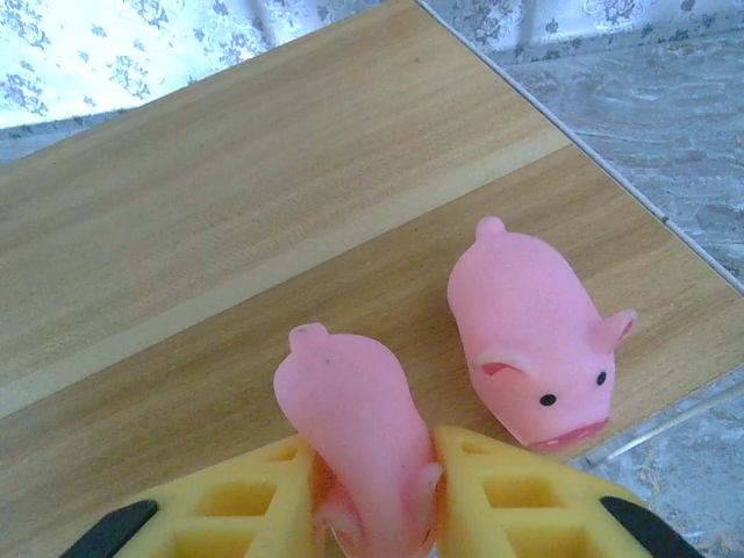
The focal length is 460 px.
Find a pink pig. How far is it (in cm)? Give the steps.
Location: (350, 407)
Endpoints: (320, 455), (423, 421)
Span in pixels = sqrt((423 - 320)^2 + (455 - 421)^2) = 108 px
Actual span ≈ 1.9 cm
Distance = focal length * actual span / span in pixels = 460 * 1.9 / 108 = 8.1 cm
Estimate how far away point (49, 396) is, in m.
0.13
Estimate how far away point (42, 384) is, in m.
0.13
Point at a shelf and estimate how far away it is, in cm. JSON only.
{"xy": [234, 222], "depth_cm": 15.1}
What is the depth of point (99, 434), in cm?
12.0
